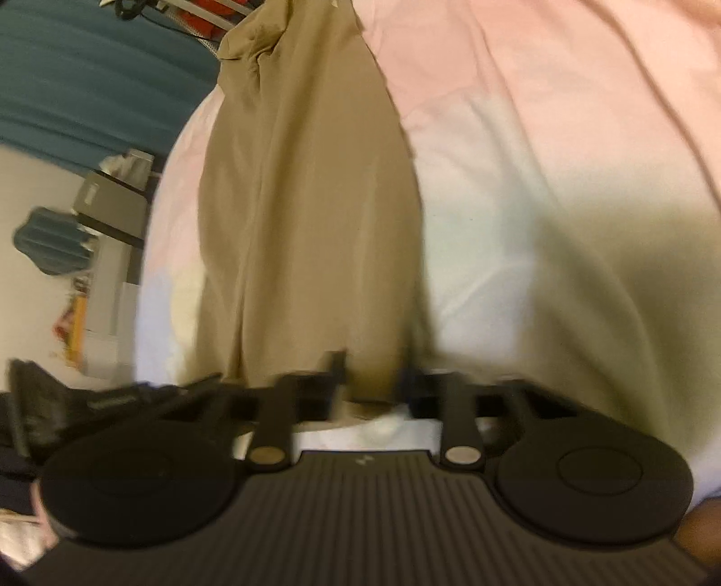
Q1. If you stretched a string from point <346, 43> straight to point <577, 218>, how long would it be (centimetres)? Answer in a sentence.
A1. The Euclidean distance from point <346, 43> to point <577, 218> measures 25cm.

Q2. Measure the straight-line distance from point <615, 121> to point <459, 441>. Use centimetres. Answer in a sentence.
A2. In the real scene, point <615, 121> and point <459, 441> are separated by 13cm, point to point.

Q3. Which one is less deep in the scene, point <615, 121> or point <191, 194>? Answer in a sentence.
A3. Comparing point <615, 121> and point <191, 194>, the smaller distance from the camera belongs to point <615, 121>.

Q4. Depth of point <577, 218> minus depth of point <211, 536> (centimetres)? Answer in a sentence.
A4. The distance from the camera to point <577, 218> exceeds that to point <211, 536> by 7cm.

Q5. Does point <346, 43> appear closer to the camera than point <390, 370> in this picture? Answer yes or no.
A5. no

Q6. For the log: distance between point <191, 194> and point <390, 370> (centimetres)? Answer in a sentence.
A6. The distance separating point <191, 194> and point <390, 370> is roughly 47cm.

